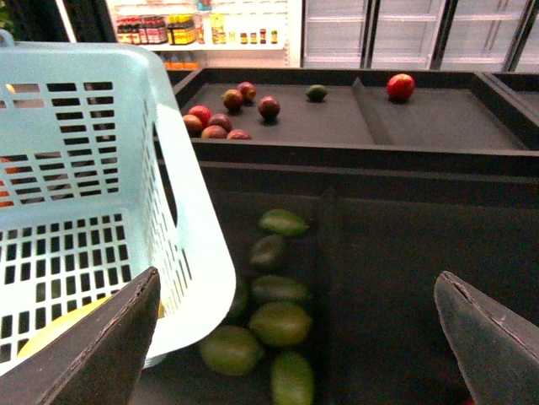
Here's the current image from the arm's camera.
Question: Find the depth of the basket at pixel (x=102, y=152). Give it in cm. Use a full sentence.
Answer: The distance between the lens and the basket at pixel (x=102, y=152) is 36.8 cm.

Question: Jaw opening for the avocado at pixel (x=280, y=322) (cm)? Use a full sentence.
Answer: The span of the avocado at pixel (x=280, y=322) from edge to edge is 6.2 cm.

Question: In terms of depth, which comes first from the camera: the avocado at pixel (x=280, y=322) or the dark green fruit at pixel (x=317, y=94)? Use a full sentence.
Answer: Of the avocado at pixel (x=280, y=322) and the dark green fruit at pixel (x=317, y=94), the shallower in depth is the avocado.

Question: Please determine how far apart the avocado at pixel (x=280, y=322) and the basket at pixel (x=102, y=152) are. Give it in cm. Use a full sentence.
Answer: The straight-line distance between the avocado at pixel (x=280, y=322) and the basket at pixel (x=102, y=152) is 31.2 cm.

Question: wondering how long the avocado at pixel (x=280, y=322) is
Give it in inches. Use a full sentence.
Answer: The maximum extent of the avocado at pixel (x=280, y=322) is roughly 3.5 in.

